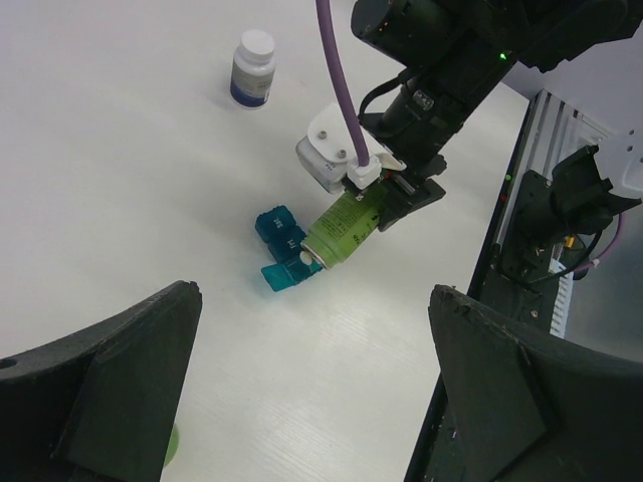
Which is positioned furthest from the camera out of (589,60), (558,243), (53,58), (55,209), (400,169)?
(589,60)

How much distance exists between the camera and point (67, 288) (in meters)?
0.372

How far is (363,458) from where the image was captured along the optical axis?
1.275 feet

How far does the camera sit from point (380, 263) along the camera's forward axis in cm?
47.9

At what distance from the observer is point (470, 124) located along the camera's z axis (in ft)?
2.052

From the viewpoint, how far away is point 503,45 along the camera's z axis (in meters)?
0.254

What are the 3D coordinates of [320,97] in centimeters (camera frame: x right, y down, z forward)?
(-0.2, -20.5, 55.5)

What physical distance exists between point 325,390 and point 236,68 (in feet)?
1.239

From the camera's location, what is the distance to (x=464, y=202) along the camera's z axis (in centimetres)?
55.7

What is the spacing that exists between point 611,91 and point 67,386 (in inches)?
33.98

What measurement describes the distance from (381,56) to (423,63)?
39.4 cm

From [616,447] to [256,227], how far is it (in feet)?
1.305

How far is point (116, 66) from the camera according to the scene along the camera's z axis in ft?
1.578

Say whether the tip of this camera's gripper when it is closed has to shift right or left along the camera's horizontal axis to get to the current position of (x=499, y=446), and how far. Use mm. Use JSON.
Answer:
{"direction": "right", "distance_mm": 45}

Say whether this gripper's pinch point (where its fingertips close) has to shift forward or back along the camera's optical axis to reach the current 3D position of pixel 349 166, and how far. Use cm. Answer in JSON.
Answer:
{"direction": "forward", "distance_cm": 10.7}

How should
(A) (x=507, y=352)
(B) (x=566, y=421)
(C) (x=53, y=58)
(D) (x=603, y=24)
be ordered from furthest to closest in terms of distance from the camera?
(C) (x=53, y=58) → (D) (x=603, y=24) → (A) (x=507, y=352) → (B) (x=566, y=421)

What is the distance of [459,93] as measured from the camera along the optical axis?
28.7cm

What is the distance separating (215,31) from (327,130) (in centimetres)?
38.4

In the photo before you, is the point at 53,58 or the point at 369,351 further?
the point at 53,58

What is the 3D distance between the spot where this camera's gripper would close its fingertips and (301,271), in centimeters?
27.6

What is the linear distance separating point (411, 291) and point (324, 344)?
130 mm

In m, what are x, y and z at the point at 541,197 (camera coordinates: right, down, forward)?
(0.300, -0.063, 0.537)

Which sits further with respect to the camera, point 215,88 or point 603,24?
point 215,88

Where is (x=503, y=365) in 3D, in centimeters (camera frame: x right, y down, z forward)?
(4.1, 2.8, 8.9)

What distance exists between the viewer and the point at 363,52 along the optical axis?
2.022 feet

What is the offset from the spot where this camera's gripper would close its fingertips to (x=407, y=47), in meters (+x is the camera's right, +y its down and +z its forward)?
(0.059, -0.147, 0.109)

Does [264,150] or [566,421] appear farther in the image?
[264,150]
